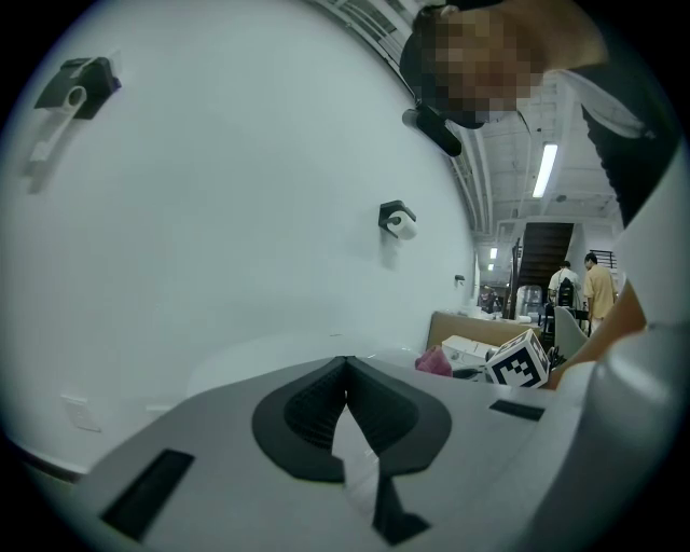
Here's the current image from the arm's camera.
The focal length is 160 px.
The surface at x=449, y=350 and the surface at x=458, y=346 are 8.5 centimeters apart.
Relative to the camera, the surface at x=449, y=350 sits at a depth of 76.1 centimeters.
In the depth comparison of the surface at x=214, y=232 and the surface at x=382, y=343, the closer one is the surface at x=214, y=232.
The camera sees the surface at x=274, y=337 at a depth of 38.2 centimeters.
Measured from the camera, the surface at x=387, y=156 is 69.5 centimeters away.
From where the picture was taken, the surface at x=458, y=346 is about 78.2 centimeters away.
